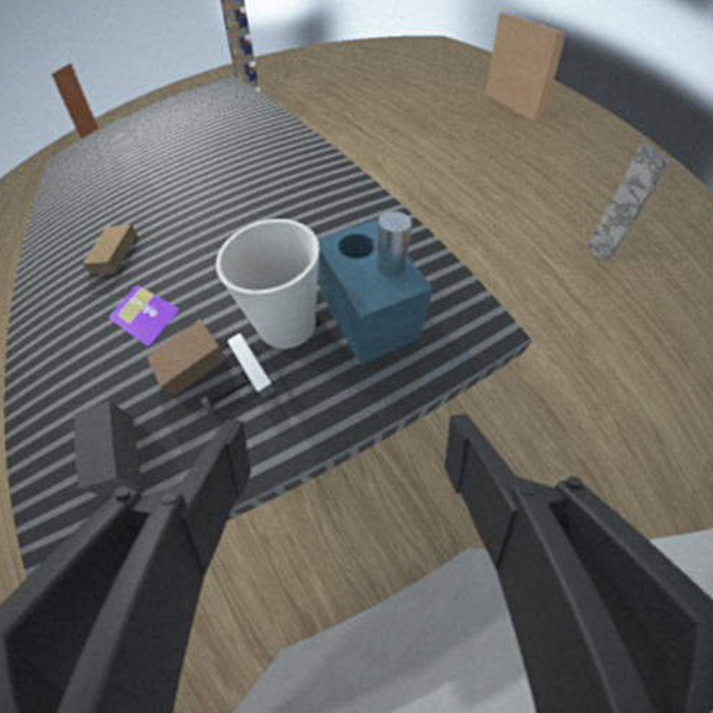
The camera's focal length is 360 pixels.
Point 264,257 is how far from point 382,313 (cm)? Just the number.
12.2
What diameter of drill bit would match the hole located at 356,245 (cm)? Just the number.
3.1
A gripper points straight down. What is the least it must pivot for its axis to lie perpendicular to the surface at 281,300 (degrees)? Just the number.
83
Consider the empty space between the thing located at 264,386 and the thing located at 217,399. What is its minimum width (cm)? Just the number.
0.5
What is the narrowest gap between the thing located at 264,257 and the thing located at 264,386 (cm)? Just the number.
1.4
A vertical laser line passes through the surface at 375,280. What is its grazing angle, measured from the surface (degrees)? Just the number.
89
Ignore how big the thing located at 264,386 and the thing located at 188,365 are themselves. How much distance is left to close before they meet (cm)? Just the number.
1.0
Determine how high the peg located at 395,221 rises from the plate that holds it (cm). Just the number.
4.7
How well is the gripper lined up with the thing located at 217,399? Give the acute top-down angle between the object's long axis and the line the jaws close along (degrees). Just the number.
31
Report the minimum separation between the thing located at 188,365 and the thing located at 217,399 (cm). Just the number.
2.6
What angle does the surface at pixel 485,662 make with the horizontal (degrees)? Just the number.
90
